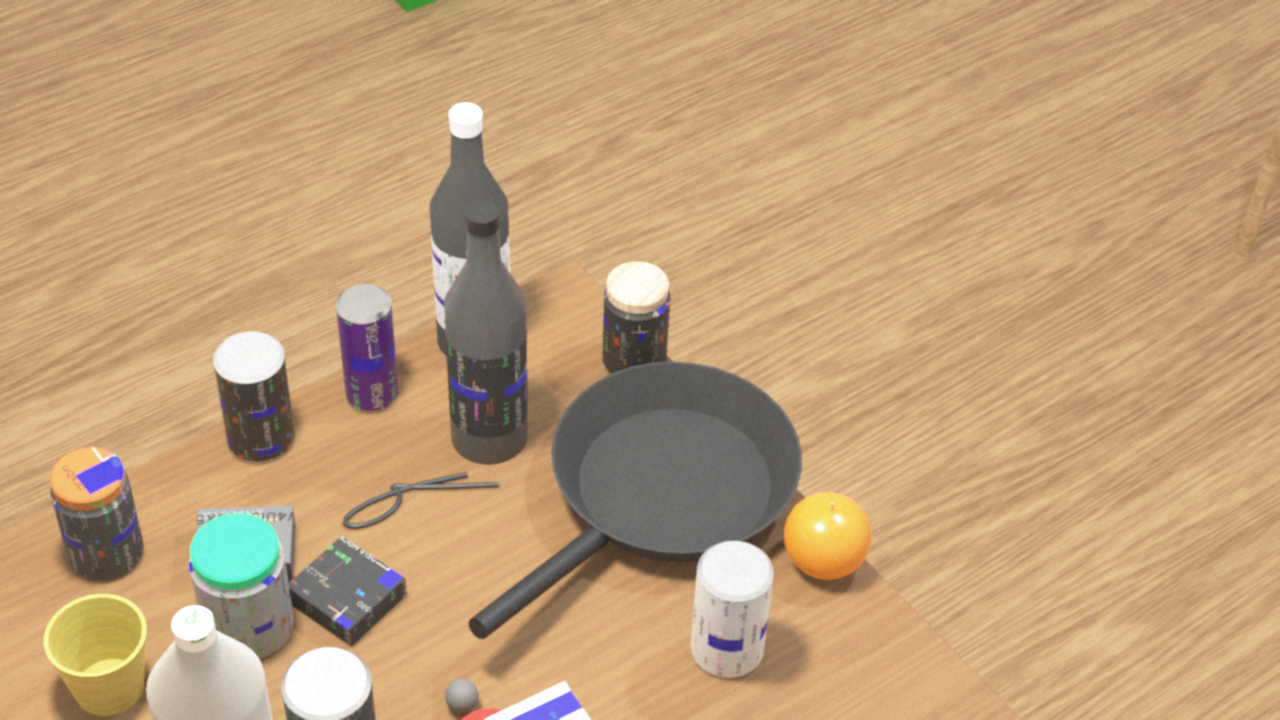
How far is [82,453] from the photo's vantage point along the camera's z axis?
188.5 centimetres

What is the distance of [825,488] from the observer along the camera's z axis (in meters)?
3.244

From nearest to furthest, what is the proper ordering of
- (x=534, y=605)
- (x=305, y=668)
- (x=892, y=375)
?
(x=305, y=668) < (x=534, y=605) < (x=892, y=375)

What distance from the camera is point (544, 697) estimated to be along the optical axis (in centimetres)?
164.1

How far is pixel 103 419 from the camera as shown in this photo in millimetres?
3294

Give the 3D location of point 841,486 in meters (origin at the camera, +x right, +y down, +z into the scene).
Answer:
(0.312, 0.196, 3.248)

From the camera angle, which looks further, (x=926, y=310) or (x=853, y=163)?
(x=853, y=163)

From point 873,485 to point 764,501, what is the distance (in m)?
1.259

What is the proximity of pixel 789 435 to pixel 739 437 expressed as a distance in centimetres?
6.4

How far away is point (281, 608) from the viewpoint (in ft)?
6.076

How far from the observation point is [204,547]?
71.39 inches

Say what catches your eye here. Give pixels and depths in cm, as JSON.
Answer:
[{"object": "pan", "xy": [663, 470], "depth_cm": 204.0}, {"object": "box", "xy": [346, 590], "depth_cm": 190.2}]

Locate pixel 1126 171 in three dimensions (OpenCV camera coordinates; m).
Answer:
(0.875, -0.339, 3.771)

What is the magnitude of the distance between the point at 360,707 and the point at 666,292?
1.789 ft

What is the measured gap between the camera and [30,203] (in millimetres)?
3625

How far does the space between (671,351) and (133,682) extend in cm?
171.6

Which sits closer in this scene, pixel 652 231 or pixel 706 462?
pixel 706 462

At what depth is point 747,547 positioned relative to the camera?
6.002 feet
